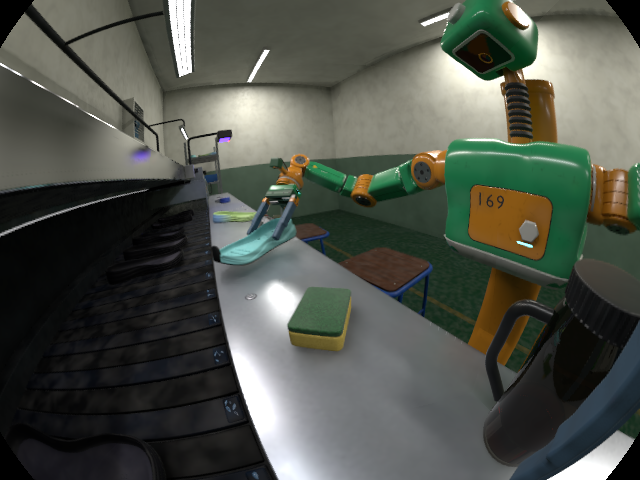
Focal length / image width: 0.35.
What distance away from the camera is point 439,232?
270.2 cm

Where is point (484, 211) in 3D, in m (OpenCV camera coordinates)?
(0.247, -0.043, 0.273)

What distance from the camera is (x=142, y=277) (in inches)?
19.49

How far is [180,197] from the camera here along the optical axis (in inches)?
58.74

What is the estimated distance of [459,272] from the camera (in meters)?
1.81

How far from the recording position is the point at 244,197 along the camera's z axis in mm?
3844

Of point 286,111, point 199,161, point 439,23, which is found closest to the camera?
point 439,23

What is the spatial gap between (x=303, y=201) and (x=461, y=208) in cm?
420.4

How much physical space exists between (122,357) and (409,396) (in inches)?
15.93

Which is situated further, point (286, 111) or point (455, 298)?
point (286, 111)

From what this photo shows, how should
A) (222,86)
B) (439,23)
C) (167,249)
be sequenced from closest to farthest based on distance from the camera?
(167,249)
(439,23)
(222,86)

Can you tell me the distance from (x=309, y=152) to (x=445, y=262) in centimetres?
326.9

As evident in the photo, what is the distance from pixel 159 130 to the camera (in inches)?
100.32

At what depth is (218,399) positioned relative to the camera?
0.633 ft

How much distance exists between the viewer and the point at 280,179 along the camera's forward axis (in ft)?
1.82

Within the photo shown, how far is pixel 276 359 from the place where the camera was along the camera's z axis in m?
0.23

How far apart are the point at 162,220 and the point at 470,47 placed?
1.67 metres

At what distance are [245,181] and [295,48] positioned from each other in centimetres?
238.6

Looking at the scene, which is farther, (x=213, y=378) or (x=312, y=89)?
(x=312, y=89)

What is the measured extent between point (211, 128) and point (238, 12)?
2.24m

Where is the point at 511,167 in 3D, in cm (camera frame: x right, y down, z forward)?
(26.3, -9.9, 21.8)

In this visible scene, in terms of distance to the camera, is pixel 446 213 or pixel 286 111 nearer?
pixel 446 213

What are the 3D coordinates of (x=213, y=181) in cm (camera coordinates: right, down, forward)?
(-140.4, -77.1, 267.1)
